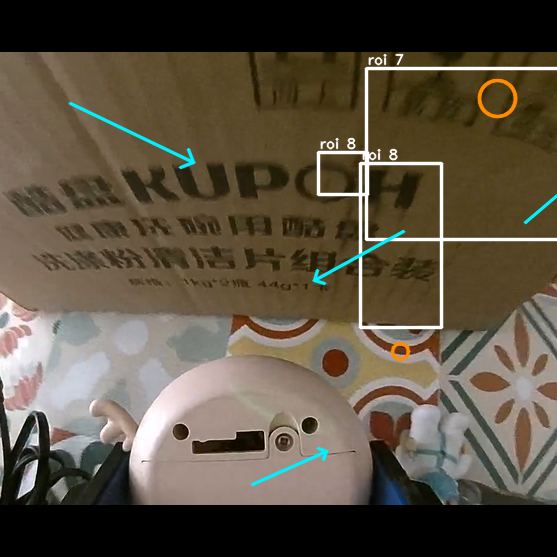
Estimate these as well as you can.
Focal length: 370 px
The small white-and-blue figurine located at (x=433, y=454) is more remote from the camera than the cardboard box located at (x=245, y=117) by 5cm.
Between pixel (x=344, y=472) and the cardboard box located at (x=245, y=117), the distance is 9cm.
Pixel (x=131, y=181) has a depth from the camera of 8cm.
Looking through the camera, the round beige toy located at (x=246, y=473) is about 9cm away.
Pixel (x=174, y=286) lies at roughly 13cm from the camera.
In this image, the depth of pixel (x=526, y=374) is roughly 14cm.
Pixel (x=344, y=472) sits 9cm from the camera.
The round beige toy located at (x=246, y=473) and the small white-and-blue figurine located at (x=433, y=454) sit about 7cm from each other.
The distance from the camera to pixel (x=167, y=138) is 7cm.
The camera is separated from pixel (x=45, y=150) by 7cm.
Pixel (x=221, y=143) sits 7cm from the camera.
